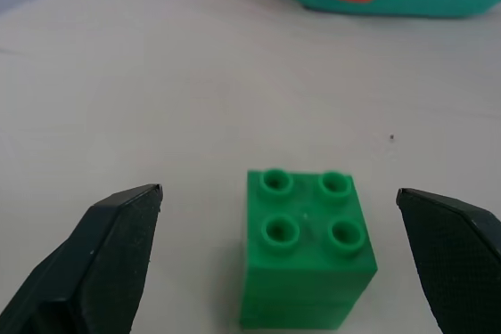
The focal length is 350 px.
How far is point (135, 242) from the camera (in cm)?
7.9
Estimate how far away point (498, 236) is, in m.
0.068
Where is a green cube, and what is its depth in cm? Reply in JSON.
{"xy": [307, 246], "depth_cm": 9.2}
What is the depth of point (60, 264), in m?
0.060
